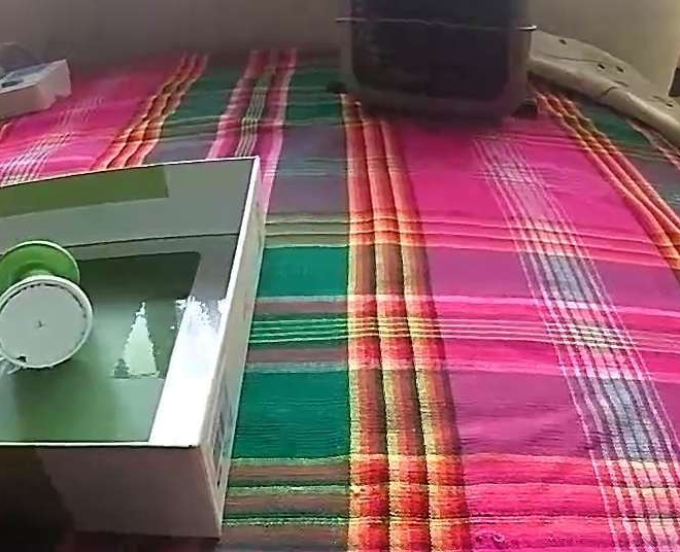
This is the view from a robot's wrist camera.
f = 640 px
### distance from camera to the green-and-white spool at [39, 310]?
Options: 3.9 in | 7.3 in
7.3 in

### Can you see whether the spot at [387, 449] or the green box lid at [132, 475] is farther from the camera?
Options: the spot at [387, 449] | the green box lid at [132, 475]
the spot at [387, 449]

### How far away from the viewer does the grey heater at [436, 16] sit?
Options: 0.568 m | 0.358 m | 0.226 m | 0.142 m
0.358 m

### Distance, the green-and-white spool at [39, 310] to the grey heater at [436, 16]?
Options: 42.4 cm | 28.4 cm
28.4 cm

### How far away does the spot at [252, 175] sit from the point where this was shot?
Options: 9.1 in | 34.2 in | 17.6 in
9.1 in

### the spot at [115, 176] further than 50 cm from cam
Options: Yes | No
No

